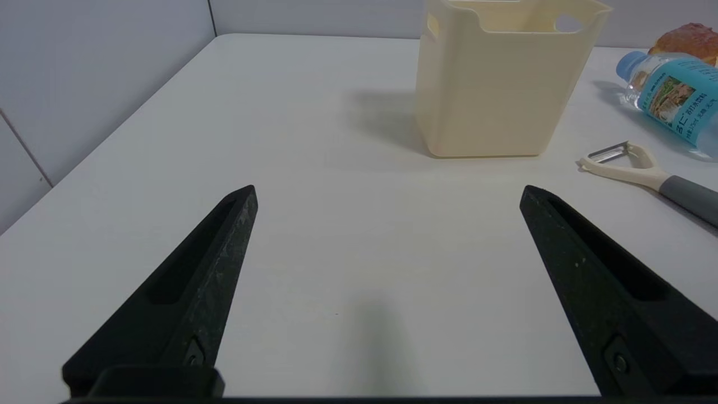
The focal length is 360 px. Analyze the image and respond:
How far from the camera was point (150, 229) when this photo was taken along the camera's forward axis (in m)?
0.25

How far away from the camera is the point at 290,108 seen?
1.294 feet

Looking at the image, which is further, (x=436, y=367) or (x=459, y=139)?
(x=459, y=139)

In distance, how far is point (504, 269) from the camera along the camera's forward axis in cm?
23.1

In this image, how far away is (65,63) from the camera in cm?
29.8

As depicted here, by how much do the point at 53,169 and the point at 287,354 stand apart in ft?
0.84

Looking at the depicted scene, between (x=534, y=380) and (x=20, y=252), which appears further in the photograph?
(x=20, y=252)

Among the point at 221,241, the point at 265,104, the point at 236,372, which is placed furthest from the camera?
the point at 265,104

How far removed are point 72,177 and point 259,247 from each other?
0.590ft

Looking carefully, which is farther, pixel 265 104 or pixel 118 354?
pixel 265 104

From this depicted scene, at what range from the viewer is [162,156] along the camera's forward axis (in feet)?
1.03

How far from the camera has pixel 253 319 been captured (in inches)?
7.85

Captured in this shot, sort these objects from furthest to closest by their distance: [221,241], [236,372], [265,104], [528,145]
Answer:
[265,104]
[528,145]
[236,372]
[221,241]

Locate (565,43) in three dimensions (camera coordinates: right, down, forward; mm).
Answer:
(150, -116, 259)

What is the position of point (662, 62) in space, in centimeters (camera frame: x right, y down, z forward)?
(31.9, -14.9, 37.5)

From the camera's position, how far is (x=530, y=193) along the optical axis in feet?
0.38

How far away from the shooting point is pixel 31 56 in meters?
0.27

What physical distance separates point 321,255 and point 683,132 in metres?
0.38

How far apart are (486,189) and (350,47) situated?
0.36m

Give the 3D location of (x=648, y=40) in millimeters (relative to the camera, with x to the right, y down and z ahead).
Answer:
(467, -264, 577)

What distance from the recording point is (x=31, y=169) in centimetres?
26.8

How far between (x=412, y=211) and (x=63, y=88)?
30.2 cm

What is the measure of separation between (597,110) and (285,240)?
0.39 metres
